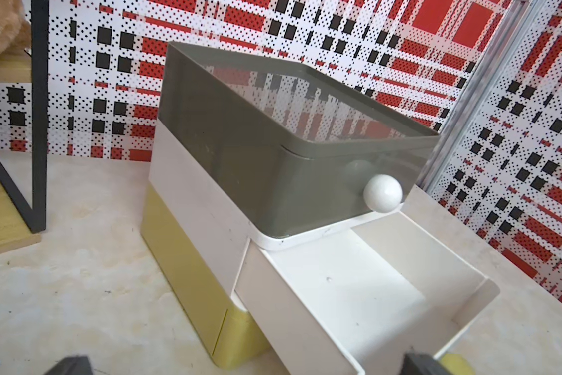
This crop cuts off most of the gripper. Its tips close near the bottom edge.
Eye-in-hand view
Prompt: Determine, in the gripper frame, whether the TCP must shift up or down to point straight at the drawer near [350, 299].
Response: Down

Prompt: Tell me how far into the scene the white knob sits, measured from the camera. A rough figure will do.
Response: Around 26 centimetres

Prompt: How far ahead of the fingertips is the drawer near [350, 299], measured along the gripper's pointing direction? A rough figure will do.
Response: Around 16 centimetres

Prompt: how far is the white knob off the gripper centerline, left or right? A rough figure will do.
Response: 11 centimetres to the right

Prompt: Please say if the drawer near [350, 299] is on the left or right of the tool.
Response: Right

